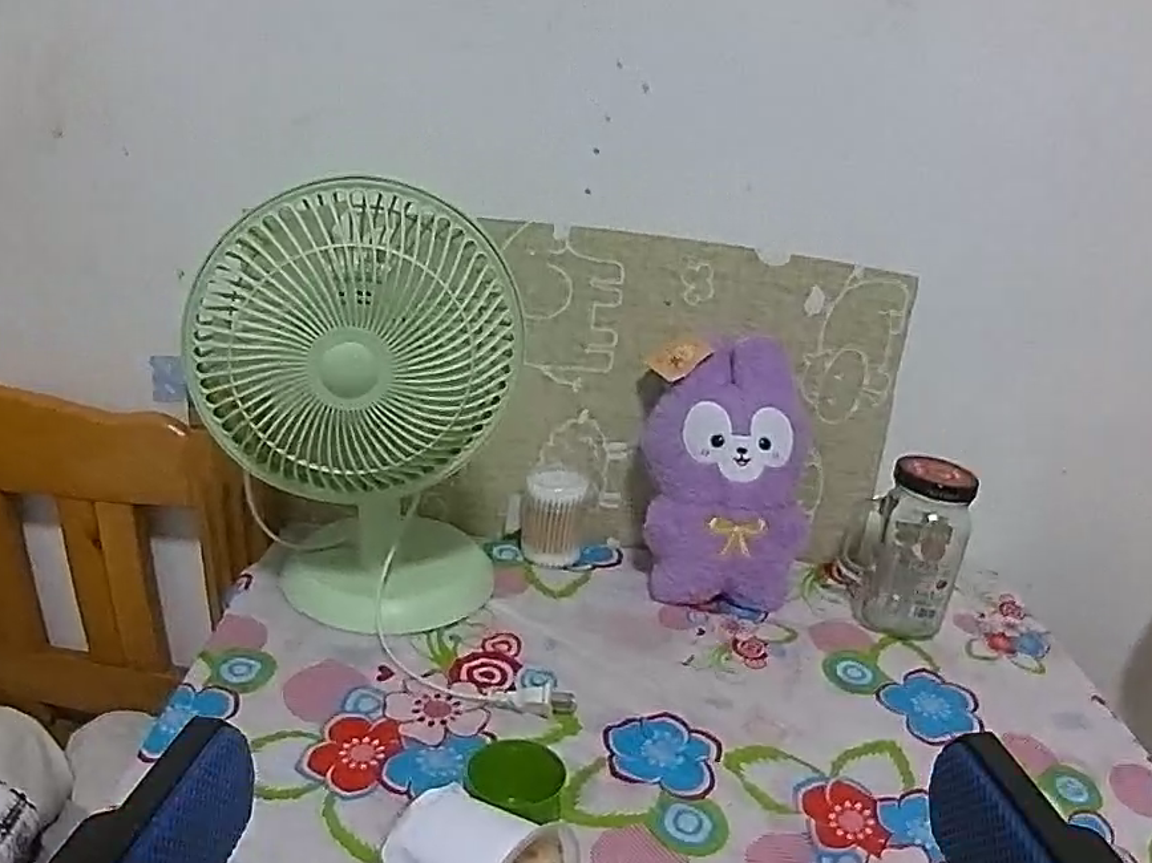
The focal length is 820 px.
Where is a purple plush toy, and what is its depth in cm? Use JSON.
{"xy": [728, 430], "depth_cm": 65.0}
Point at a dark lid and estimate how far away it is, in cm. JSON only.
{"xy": [936, 478], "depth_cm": 60.6}
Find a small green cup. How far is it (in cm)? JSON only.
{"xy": [522, 778], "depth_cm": 41.4}
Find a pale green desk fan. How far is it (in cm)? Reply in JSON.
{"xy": [352, 323], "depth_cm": 46.0}
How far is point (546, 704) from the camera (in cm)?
51.9
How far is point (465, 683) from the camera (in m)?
0.549
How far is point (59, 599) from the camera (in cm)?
74.8
